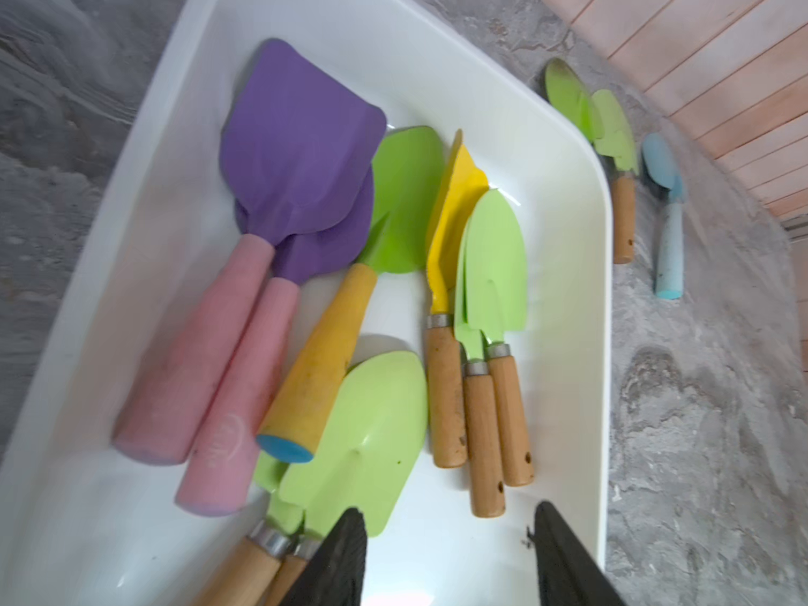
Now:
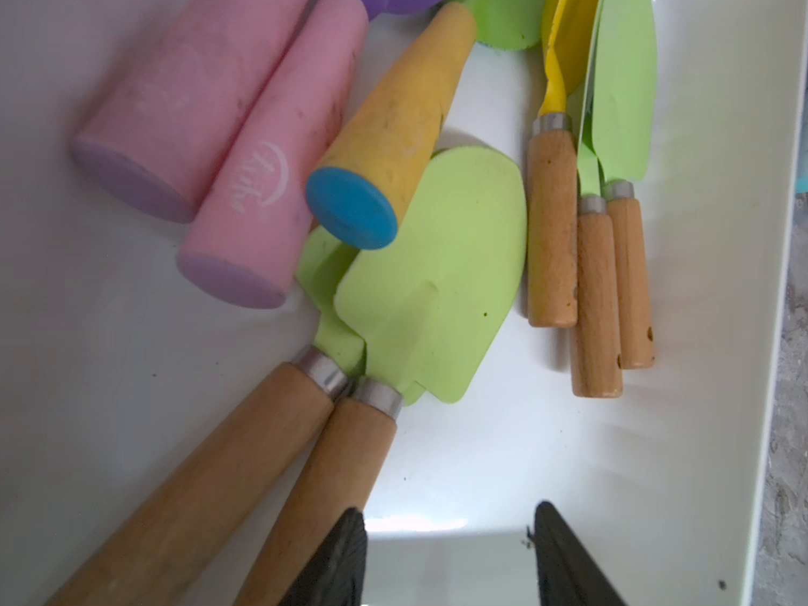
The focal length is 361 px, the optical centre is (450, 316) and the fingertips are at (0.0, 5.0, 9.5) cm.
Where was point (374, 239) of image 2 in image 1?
[299, 461]
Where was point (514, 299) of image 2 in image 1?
[422, 445]
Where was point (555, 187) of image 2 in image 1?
[441, 367]
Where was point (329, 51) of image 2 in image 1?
[270, 332]
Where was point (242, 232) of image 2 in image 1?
[215, 481]
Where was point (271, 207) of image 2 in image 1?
[233, 458]
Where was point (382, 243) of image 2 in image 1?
[304, 461]
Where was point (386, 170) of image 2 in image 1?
[302, 427]
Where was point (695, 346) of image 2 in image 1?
[566, 457]
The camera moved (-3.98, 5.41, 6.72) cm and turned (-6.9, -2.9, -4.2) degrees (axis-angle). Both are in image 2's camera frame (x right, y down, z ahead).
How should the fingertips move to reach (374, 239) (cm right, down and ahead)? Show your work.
In image 1: (299, 461)
Lens distortion: small, but non-square pixels can throw off triangulation
Depth ~ 9.7 cm
Right of the camera ~ -2.0 cm
Down from the camera ~ -1.9 cm
From the fingertips = (right, down, depth) - fingertips = (-2.0, -1.9, 9.7) - (0.0, 5.0, 9.5) = (-2.0, -6.9, 0.2) cm
Would closing now pinch that exact spot? no
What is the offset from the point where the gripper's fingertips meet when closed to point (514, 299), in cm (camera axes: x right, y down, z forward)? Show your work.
In image 1: (422, 445)
Lens distortion: small, but non-square pixels can throw off triangulation
Depth ~ 16.3 cm
Right of the camera = (x - centre x) * depth / focal length = (514 - 450) * 16.3 / 361 = 2.9 cm
Down from the camera = (y - centre y) * depth / focal length = (299 - 316) * 16.3 / 361 = -0.8 cm
From the fingertips = (right, down, depth) - fingertips = (2.9, -0.8, 16.3) - (0.0, 5.0, 9.5) = (2.9, -5.8, 6.8) cm
Would closing now pinch that exact spot? no
